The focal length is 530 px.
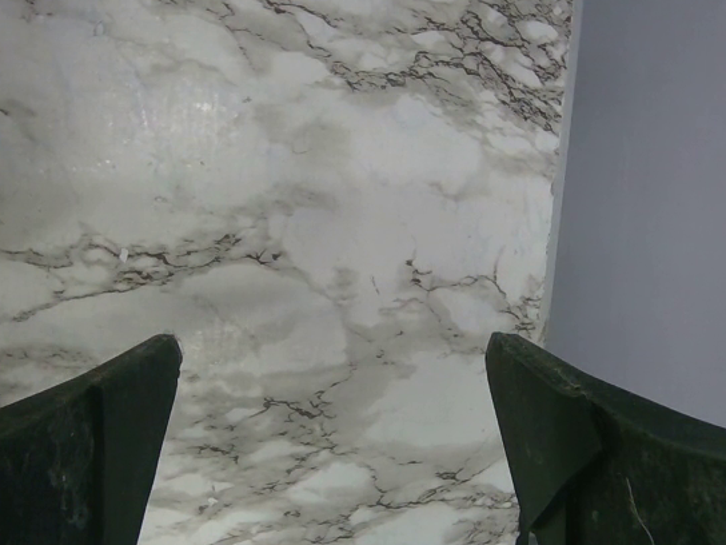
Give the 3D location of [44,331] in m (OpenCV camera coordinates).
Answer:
(-0.118, 0.022, 0.191)

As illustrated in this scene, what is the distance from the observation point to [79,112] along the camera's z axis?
0.604 ft

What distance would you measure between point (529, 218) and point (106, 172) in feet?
0.670

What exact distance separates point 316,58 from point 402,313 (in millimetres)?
121

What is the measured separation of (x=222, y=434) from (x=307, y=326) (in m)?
0.060

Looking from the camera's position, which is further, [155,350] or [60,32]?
[60,32]

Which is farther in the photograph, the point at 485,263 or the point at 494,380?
the point at 485,263

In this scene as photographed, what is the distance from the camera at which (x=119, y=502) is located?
108 mm

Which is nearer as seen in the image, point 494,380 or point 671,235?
point 494,380

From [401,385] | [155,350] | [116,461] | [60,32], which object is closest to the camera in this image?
[116,461]

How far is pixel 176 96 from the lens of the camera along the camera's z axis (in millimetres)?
197

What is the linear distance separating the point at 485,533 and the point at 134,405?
0.851 feet

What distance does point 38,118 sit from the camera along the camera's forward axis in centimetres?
17.9

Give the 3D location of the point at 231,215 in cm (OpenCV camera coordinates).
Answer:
(-5.3, -2.3, 21.3)

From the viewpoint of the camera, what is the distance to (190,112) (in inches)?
7.87

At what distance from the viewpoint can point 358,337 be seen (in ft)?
0.815

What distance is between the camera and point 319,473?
0.252m

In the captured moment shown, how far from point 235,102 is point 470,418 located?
200 millimetres

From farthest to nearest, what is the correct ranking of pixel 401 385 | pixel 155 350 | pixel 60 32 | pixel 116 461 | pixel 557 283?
pixel 557 283 → pixel 401 385 → pixel 60 32 → pixel 155 350 → pixel 116 461

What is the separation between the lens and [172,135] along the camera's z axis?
7.83 inches

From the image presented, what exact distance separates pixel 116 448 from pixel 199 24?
6.19 inches

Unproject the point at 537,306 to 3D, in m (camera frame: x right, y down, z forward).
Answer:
(0.097, 0.019, 0.294)

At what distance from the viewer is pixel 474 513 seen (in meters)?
0.301
